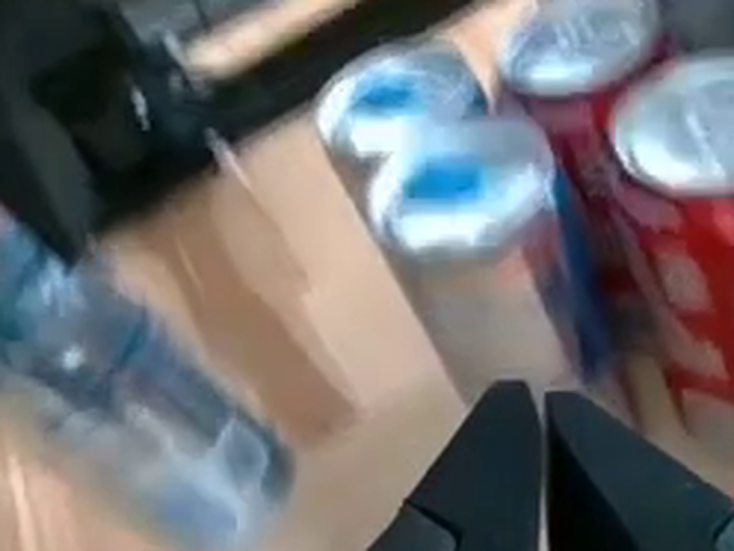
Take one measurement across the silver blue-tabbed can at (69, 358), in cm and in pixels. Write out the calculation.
Actual size ≈ 3.8 cm
Endpoints: (32, 410), (117, 292)
Size in pixels = √((117 − 32)² + (410 − 292)²) = 145 px
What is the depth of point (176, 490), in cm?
28.2
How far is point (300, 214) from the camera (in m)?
0.584
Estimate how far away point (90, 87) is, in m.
0.607
